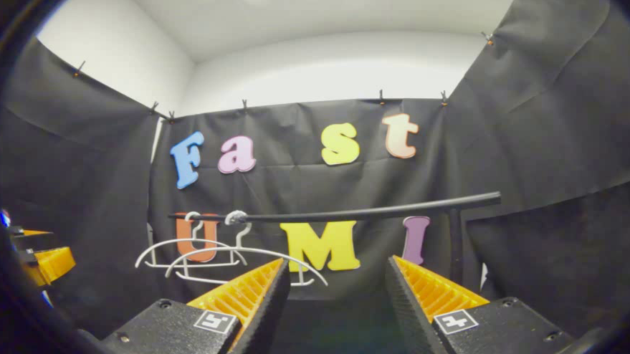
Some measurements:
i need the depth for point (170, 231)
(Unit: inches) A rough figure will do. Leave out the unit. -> 40
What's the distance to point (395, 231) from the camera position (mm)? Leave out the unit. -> 1004
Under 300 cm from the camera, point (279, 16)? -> Yes.
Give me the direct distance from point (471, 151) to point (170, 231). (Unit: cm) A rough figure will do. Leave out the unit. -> 161
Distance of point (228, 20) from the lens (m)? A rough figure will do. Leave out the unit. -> 1.64
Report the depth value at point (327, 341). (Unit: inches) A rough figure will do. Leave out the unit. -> 34
